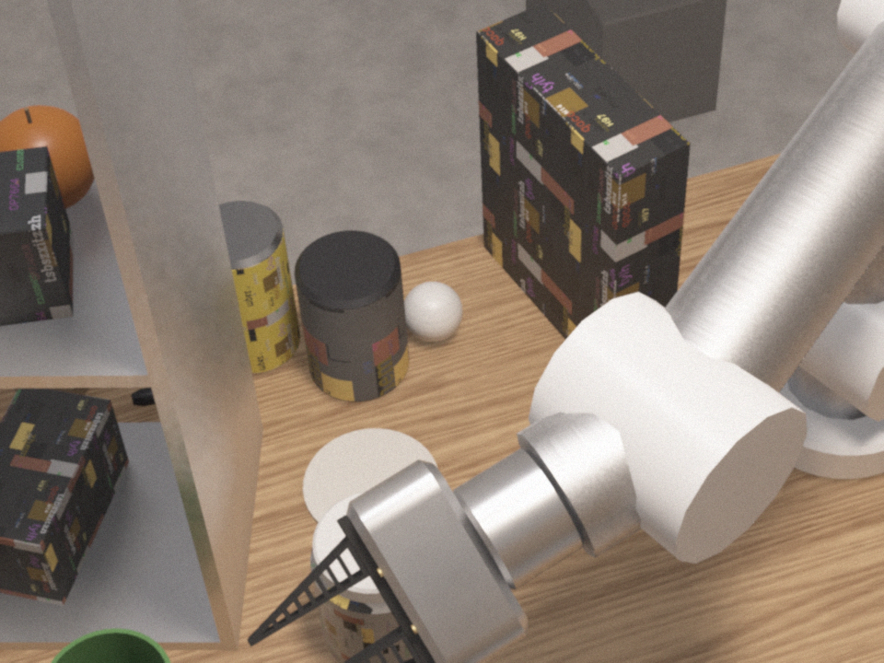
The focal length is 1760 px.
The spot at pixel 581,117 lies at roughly 114 cm from the camera.
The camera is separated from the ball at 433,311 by 128 cm.
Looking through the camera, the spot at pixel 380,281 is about 120 cm away.
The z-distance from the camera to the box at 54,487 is 113 cm.
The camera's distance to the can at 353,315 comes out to 120 cm.
